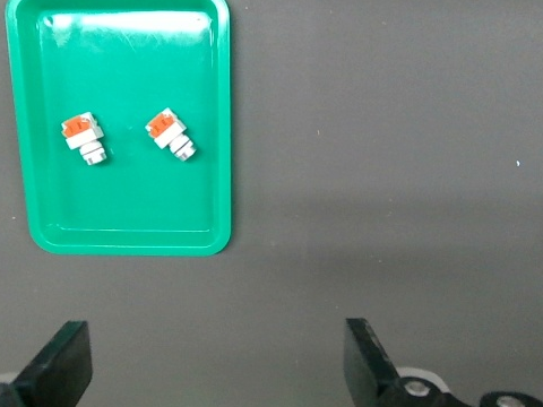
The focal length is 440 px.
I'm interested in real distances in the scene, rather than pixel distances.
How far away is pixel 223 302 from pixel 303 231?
153mm

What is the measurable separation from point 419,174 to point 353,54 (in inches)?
6.97

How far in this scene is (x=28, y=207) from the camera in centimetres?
54.9

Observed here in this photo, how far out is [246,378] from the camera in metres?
0.657

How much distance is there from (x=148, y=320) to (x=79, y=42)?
387 millimetres

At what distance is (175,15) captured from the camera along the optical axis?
20.31 inches

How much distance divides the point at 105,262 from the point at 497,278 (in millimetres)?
542

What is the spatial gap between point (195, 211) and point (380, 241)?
0.253 metres

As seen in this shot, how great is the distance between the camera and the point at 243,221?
0.591 meters

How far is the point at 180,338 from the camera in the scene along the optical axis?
2.085 ft

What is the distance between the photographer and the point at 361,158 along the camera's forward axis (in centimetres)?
57.3

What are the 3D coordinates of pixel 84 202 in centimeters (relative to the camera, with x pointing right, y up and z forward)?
(-25.2, 0.1, 57.5)

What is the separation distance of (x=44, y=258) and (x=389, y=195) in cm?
48.0

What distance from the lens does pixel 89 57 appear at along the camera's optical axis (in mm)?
526

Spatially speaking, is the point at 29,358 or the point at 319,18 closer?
the point at 319,18

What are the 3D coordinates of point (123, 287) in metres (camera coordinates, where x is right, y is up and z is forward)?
(-0.208, -0.118, 0.611)

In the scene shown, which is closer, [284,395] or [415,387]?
[415,387]

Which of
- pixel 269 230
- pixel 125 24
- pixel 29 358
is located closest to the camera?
pixel 125 24

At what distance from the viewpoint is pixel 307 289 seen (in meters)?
0.621

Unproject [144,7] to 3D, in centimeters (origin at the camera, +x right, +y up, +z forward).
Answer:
(-15.4, 23.7, 50.9)

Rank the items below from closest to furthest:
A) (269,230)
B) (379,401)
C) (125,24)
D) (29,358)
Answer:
(379,401)
(125,24)
(269,230)
(29,358)

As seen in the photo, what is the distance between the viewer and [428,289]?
2.055 ft
